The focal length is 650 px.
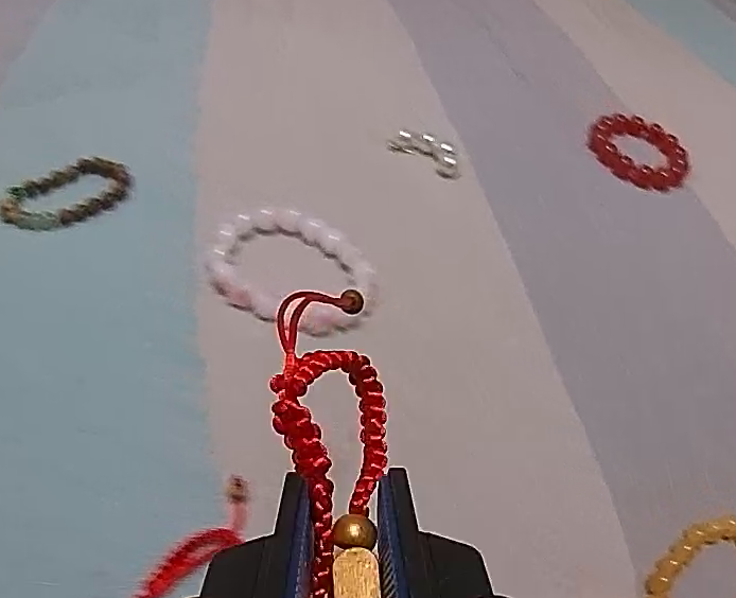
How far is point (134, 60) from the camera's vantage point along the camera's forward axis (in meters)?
0.42

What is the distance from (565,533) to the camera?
0.750 feet

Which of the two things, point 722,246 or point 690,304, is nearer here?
point 690,304

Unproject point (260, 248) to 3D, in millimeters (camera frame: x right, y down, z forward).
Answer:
(-50, -24, 301)

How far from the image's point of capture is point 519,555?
0.726 feet

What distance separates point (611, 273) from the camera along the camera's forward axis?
320mm

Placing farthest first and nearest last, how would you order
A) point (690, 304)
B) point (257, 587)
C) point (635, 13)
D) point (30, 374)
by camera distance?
point (635, 13) > point (690, 304) > point (30, 374) > point (257, 587)

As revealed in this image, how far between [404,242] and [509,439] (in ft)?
0.36

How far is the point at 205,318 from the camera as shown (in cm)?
27.3

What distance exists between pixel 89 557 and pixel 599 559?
18.9cm

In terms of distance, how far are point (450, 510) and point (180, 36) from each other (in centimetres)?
39.1

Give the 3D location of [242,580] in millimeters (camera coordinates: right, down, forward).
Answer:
(-17, 39, 84)

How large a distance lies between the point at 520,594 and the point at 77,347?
20.3cm

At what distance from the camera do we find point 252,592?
0.08m

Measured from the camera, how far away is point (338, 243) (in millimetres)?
298

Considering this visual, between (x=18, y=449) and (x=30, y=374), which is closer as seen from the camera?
(x=18, y=449)

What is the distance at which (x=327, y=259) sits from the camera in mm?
300

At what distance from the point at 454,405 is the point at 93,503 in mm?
146

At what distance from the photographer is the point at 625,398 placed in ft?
0.89

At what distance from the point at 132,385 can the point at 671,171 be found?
0.34 metres

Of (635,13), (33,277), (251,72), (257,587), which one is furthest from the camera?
(635,13)

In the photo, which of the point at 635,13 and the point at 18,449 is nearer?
the point at 18,449

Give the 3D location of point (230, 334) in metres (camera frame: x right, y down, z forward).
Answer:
(-0.058, 0.015, 0.269)
